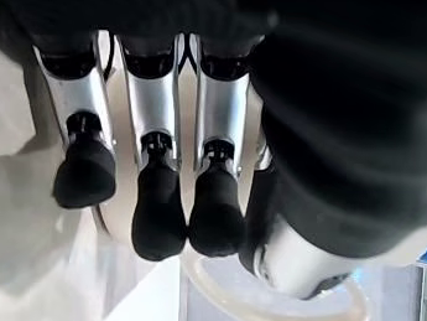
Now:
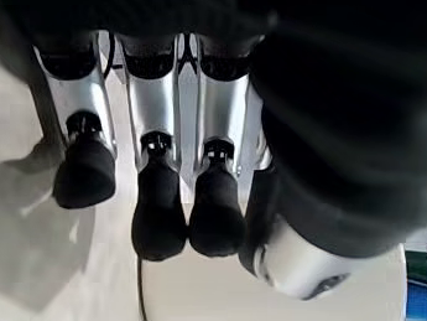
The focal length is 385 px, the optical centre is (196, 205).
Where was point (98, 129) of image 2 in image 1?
on the gripper
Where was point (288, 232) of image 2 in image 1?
on the gripper
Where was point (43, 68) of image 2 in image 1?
on the gripper
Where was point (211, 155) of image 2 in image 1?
moved
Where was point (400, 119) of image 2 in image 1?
on the gripper
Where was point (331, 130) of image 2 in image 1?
on the gripper
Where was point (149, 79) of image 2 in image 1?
on the gripper
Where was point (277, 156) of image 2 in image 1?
on the gripper
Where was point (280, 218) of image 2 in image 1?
on the gripper
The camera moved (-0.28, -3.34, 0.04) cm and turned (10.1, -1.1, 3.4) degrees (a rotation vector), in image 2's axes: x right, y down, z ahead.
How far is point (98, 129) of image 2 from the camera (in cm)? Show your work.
In image 1: it moves with the camera, so can't triangulate
Depth ≈ 12.0 cm
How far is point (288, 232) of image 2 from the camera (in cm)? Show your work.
In image 1: it moves with the camera, so can't triangulate
Depth ≈ 8.7 cm
